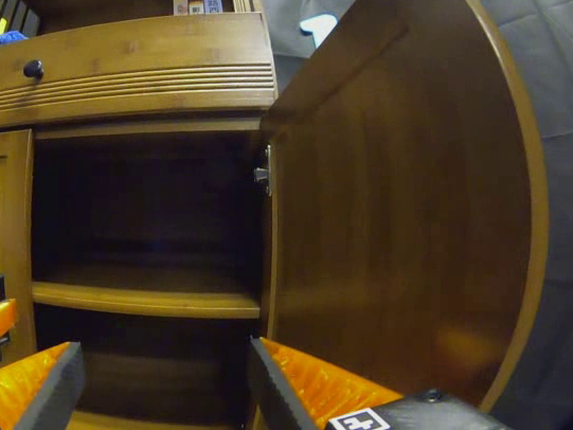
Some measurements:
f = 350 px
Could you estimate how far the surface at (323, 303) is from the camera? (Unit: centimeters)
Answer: 21.9 centimeters
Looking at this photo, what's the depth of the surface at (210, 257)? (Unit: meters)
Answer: 0.652 meters
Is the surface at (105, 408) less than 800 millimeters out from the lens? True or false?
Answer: true
